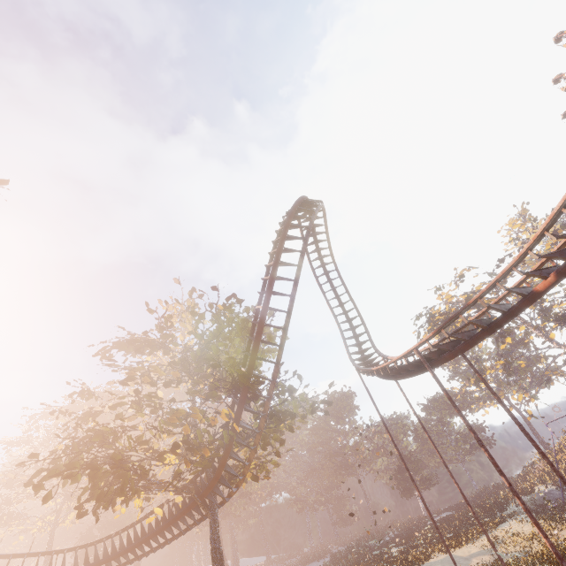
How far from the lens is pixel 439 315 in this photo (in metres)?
41.3

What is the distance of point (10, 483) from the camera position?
32750 mm

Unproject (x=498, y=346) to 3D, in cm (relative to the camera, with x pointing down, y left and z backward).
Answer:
(908, -3091, -4062)

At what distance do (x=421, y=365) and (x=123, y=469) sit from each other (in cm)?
1527

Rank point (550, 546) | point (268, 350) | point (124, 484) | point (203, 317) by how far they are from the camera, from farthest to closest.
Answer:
point (268, 350)
point (203, 317)
point (124, 484)
point (550, 546)

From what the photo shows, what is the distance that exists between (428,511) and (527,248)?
48.6 feet

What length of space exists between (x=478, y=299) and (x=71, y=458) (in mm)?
19569

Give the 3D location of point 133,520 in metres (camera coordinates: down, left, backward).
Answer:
(39.80, 24.98, -47.44)

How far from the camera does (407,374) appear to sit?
15.4 meters

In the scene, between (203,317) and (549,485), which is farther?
(549,485)

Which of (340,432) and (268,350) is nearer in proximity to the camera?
(268,350)

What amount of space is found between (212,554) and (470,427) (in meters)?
14.3

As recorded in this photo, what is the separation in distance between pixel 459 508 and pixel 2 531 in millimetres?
74696

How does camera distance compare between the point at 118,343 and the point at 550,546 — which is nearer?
the point at 550,546

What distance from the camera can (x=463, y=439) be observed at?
6134 centimetres

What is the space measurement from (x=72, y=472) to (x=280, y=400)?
1087 centimetres

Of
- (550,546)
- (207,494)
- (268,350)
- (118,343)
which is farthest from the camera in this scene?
(268,350)

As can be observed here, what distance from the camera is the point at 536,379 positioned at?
57.0 m

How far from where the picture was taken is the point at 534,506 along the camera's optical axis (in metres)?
29.8

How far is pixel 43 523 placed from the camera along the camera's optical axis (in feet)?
128

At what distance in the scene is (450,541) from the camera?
23.7 metres

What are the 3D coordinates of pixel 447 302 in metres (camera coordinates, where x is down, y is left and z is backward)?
(2.82, -23.35, -40.06)

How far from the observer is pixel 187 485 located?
695 inches
